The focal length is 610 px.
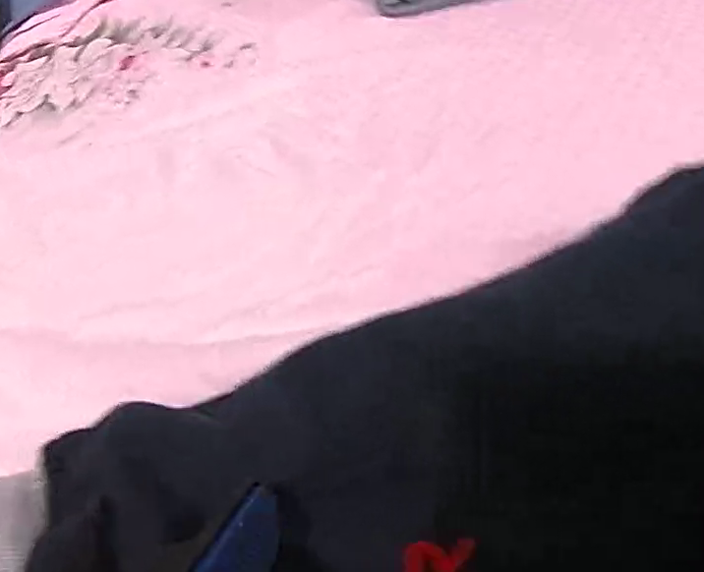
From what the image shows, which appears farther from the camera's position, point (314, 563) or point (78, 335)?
point (78, 335)

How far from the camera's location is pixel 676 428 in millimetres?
107

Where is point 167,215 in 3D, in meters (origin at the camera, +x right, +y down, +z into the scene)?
(-0.085, -0.032, 0.265)

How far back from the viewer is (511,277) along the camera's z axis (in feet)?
0.484

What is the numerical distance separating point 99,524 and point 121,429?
2.6 cm

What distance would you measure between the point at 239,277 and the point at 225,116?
12.1cm

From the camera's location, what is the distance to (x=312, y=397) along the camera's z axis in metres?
0.140

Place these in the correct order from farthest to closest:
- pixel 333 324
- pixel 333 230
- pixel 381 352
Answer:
pixel 333 230
pixel 333 324
pixel 381 352

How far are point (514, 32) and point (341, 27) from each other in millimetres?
105

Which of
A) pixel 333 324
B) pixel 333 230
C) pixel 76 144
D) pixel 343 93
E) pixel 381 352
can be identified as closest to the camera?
pixel 381 352

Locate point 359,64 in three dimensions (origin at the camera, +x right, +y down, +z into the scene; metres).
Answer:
(0.000, -0.115, 0.301)

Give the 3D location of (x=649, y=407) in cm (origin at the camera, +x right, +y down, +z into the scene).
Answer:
(6.0, 2.5, 11.1)

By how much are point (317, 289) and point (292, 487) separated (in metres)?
0.092

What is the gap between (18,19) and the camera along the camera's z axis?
529mm

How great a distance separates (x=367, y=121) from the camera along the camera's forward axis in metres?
0.264

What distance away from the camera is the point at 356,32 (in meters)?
0.326

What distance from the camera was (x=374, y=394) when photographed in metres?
0.134

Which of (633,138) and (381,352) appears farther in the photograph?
(633,138)

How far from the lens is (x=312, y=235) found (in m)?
0.227

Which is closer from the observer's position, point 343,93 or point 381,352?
point 381,352

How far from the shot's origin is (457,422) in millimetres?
124

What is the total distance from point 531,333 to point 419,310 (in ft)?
0.101

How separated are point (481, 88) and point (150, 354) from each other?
178 millimetres
